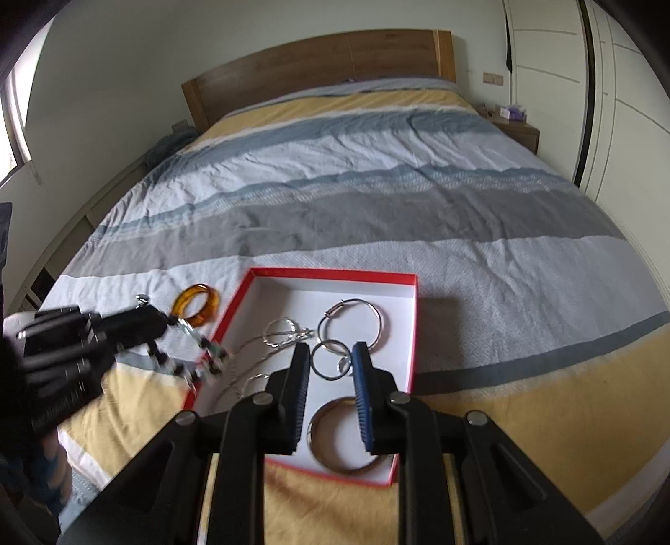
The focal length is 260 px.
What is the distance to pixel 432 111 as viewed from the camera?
2.885ft

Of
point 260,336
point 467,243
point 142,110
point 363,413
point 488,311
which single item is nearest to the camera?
point 363,413

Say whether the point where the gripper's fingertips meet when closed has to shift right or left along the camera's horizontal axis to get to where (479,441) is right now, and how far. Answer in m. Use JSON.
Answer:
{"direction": "right", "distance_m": 0.041}

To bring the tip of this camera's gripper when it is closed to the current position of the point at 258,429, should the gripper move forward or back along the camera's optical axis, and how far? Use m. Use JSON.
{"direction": "back", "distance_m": 0.063}

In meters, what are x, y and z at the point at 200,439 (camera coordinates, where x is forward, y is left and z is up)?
(0.062, 0.041, -0.049)

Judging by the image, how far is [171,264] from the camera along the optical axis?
1.409ft

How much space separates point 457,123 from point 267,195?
0.77 metres

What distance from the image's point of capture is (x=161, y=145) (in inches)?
56.69

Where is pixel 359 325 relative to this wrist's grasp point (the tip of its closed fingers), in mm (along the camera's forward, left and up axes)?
(147, -29, -11)

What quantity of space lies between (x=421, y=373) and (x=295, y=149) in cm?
73.1

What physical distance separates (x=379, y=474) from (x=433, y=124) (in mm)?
1001

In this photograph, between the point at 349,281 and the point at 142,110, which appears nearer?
the point at 349,281

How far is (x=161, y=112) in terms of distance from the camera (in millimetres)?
1392

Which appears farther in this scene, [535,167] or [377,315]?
[535,167]

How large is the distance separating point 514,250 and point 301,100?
1287 millimetres

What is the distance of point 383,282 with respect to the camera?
280mm

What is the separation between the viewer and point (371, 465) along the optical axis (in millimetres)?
176

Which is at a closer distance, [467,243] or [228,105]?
[467,243]

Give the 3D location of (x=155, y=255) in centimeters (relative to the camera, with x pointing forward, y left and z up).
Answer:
(47.4, 39.1, 6.0)

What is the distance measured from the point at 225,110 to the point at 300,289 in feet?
5.87

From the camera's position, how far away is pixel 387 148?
603mm

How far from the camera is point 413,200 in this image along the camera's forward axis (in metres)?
0.41

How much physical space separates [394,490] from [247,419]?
0.18 m

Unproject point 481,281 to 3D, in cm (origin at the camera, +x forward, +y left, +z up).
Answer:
(27.5, -18.2, 0.1)

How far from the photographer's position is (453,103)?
3.035 feet

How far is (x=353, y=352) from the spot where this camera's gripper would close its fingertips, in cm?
1.7

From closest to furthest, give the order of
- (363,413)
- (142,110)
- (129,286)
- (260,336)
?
(363,413)
(260,336)
(129,286)
(142,110)
